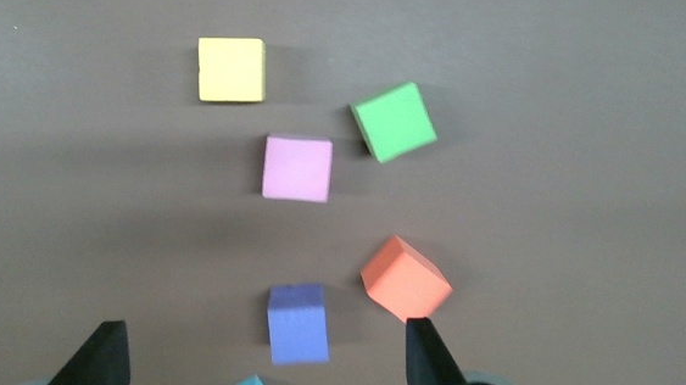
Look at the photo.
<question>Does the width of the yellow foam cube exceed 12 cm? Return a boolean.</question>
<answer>false</answer>
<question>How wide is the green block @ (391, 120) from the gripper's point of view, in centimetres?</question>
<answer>6.3 cm</answer>
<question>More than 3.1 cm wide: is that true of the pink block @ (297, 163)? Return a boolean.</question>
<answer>true</answer>
